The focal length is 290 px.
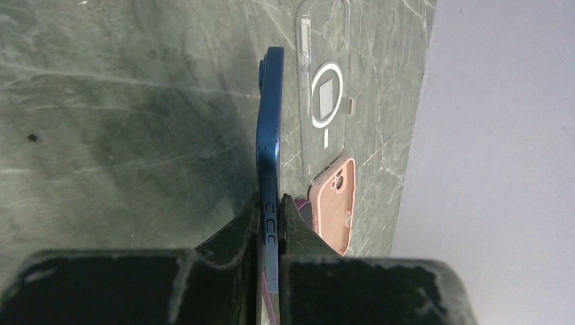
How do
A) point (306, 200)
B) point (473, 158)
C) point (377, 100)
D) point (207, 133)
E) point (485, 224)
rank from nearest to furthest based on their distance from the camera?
point (207, 133)
point (306, 200)
point (377, 100)
point (473, 158)
point (485, 224)

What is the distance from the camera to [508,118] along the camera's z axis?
457 mm

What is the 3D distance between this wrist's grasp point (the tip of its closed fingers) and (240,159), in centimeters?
5.1

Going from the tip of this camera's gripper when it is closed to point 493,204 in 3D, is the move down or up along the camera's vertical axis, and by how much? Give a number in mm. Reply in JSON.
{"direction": "down", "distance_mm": 57}

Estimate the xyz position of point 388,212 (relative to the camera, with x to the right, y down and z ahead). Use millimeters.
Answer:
(200, 96, 577)

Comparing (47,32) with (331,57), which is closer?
(47,32)

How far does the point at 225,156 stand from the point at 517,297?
2.311 feet

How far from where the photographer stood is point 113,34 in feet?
0.367

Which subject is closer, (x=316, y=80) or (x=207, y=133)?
(x=207, y=133)

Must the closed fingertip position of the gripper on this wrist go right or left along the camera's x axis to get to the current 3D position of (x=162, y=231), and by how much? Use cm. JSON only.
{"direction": "left", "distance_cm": 6.1}

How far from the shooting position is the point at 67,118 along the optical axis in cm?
10.8

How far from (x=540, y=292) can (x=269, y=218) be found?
2.276ft

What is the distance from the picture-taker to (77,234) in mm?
122

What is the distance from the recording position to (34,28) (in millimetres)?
94

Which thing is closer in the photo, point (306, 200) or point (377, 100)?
point (306, 200)

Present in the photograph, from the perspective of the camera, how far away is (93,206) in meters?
0.124

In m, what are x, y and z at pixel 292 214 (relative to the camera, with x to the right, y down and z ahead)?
(0.002, 0.019, 0.110)

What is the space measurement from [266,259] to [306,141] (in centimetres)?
14.9

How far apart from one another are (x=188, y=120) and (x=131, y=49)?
0.138 feet

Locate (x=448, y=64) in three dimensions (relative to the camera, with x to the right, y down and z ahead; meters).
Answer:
(0.264, -0.163, 0.474)

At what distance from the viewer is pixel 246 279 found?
0.065 metres

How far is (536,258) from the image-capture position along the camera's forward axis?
1.737ft

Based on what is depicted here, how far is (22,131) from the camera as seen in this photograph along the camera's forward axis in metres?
0.098

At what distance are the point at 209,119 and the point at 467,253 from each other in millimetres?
653

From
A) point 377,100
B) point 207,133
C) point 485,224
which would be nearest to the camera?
point 207,133

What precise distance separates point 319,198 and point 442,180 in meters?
0.405

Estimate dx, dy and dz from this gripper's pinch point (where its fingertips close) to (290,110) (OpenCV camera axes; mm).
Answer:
(9, -58, 69)
